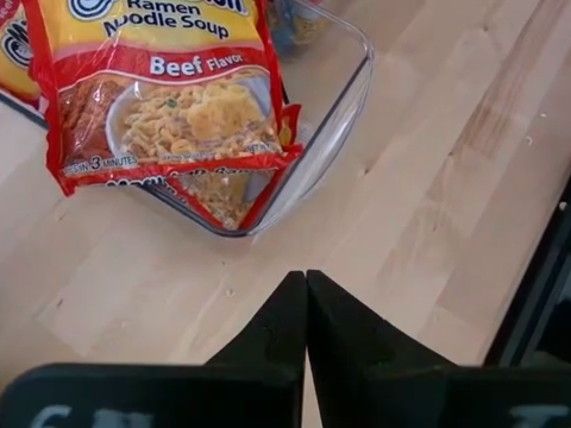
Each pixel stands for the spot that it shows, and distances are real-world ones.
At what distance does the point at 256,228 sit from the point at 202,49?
10.0 cm

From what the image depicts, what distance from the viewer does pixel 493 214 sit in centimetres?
32.1

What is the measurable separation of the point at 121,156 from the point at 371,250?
19.5 cm

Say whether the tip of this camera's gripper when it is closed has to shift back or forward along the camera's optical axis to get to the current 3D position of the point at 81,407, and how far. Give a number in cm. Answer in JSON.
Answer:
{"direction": "back", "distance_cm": 7.5}

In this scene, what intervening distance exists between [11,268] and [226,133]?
8.11 inches

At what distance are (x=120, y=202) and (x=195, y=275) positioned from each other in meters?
0.084

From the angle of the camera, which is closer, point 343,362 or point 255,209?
point 343,362

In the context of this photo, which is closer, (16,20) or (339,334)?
(339,334)

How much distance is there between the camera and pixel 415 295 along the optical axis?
0.294 m

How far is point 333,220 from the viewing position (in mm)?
307

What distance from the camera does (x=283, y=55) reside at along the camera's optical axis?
35.4 centimetres

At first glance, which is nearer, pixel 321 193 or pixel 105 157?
pixel 105 157

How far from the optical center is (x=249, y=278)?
11.31 inches

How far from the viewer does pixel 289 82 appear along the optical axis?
0.345 metres

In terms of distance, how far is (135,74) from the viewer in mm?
195

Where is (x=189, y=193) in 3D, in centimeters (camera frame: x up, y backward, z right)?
(1.2, -21.3, -5.4)

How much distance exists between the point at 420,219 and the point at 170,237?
0.198 metres

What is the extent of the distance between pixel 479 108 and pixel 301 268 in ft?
0.718

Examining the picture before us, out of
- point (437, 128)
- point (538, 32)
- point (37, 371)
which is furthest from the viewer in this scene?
point (538, 32)

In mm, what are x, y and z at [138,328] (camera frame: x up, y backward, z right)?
(-82, -269, -105)

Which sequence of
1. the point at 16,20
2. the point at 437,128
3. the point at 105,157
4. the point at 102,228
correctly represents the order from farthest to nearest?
the point at 437,128, the point at 102,228, the point at 16,20, the point at 105,157

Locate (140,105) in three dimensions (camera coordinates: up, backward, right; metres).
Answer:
(0.056, -0.193, -0.074)

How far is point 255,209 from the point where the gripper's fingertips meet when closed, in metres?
0.107

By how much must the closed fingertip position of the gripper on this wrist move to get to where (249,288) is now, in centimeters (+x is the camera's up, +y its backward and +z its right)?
(-3.5, -17.5, -3.2)

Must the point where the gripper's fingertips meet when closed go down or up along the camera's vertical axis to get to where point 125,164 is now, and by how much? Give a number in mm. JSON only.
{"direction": "up", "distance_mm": 45}

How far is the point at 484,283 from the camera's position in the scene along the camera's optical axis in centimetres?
30.2

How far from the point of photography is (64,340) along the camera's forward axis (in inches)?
10.34
